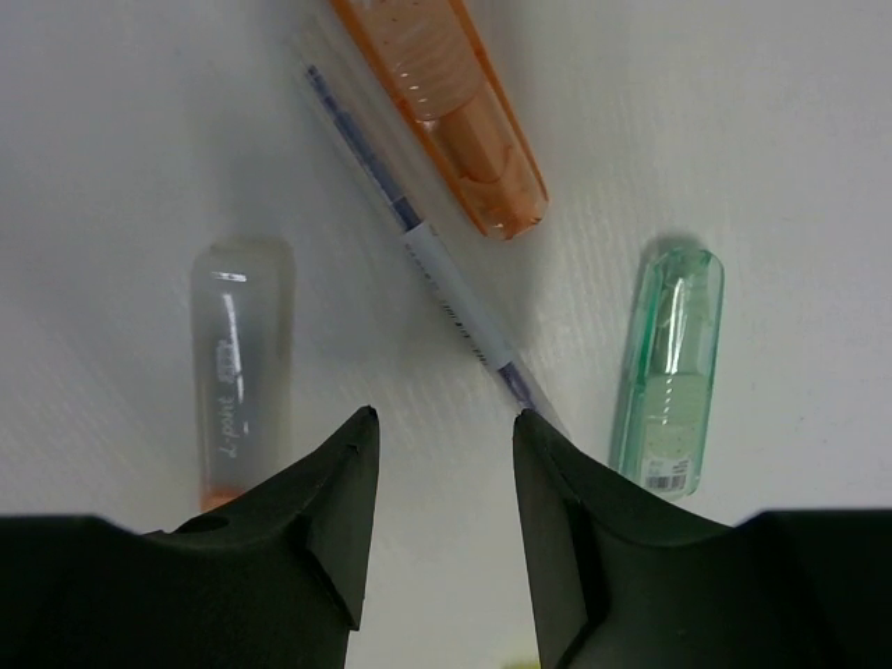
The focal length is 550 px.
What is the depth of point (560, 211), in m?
0.15
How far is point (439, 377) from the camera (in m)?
0.17
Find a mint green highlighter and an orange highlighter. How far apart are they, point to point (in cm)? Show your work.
Mint green highlighter: pixel (658, 449), depth ≈ 17.1 cm
Orange highlighter: pixel (423, 48), depth ≈ 12.4 cm
Difference in the image plane ≈ 12.3 cm
Depth difference = 17.1 - 12.4 = 4.7 cm
Straight-line distance = √(difference in the image plane² + depth difference²) = √(12.3² + 4.7²) = 13.2 cm
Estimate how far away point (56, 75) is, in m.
0.13
